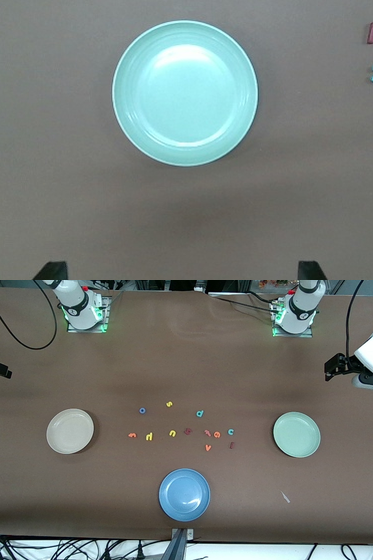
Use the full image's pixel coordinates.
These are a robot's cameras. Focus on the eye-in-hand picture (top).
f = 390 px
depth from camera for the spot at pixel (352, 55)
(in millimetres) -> 527 mm from the camera.
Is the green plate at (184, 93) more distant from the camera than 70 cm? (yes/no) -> No.
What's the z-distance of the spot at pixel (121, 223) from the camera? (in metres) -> Close to 0.593 m.
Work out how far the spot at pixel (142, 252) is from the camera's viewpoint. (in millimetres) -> 600 mm or so.
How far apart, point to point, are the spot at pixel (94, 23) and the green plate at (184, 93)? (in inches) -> Somewhere around 6.2 in.
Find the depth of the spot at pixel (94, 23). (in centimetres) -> About 54.1 cm from the camera.
